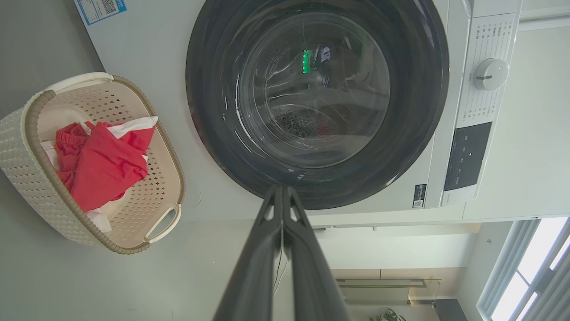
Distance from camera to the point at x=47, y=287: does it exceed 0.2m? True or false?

True

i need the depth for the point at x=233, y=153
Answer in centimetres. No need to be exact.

Approximately 44cm

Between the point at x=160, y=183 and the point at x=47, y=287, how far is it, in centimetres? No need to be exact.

Approximately 24cm

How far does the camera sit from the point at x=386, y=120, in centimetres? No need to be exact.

Approximately 40cm

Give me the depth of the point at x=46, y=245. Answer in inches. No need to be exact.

Approximately 13in

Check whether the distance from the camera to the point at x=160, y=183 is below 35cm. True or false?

False

